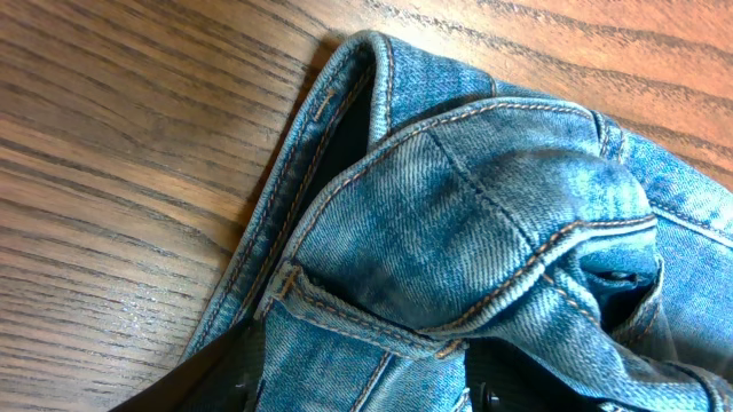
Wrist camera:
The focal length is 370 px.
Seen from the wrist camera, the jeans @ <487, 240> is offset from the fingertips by 2.6 centimeters right.
